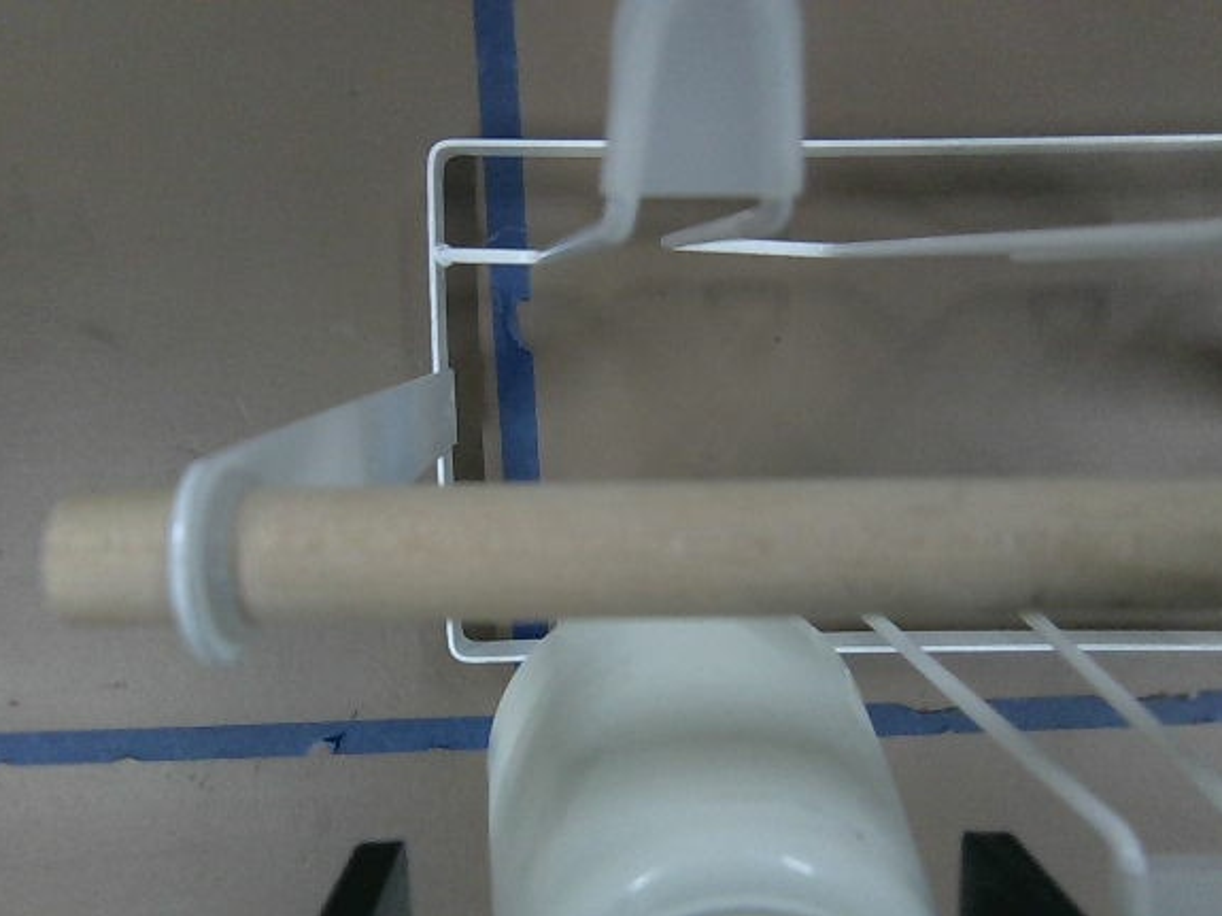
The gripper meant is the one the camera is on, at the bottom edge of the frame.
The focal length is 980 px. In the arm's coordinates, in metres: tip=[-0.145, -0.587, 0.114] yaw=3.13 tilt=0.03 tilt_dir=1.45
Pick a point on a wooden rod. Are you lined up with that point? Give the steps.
Wooden rod: pixel (821, 551)
Where the gripper would land: (651, 670)
Gap right in the picture ≈ 0.009 m
Gap up in the picture ≈ 0.063 m
Picture right, in the arm's axes = (cos(yaw), sin(yaw)) = (cos(3.13), sin(3.13)) = (-1.000, 0.012)
Picture up, in the arm's axes = (-sin(yaw), cos(yaw)) = (-0.012, -1.000)
Move = gap right × picture right + gap up × picture up = 0.009 × (-1.000, 0.012) + 0.063 × (-0.012, -1.000) = (-0.010, -0.063) m
Goal = tip + move = (-0.145, -0.587) + (-0.010, -0.063) = (-0.155, -0.650) m
Distance to move = √((-0.010)² + (-0.063)²) = 0.064 m
Lined up (within 0.02 m)? 0.064 ≥ 0.02, so no
